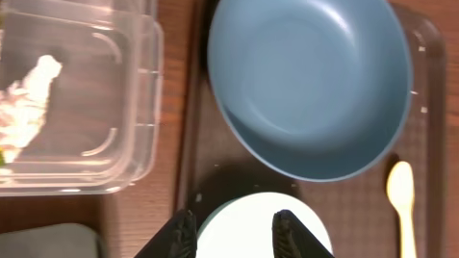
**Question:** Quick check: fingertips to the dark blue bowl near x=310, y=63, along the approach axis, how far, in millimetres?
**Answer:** 246

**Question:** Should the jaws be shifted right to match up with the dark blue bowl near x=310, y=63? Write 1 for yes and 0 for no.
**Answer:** 1

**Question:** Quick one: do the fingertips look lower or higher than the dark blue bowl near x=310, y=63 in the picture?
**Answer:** lower

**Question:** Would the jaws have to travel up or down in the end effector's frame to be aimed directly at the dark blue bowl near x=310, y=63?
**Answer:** down

